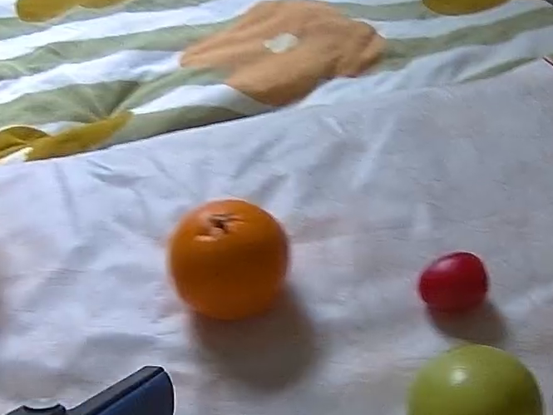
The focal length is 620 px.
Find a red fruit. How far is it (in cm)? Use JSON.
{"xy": [455, 282], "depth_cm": 29.9}
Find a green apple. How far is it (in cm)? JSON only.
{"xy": [473, 402], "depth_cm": 22.4}
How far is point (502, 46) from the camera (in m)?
0.84
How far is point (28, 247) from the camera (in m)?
0.33
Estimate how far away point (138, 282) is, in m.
0.31
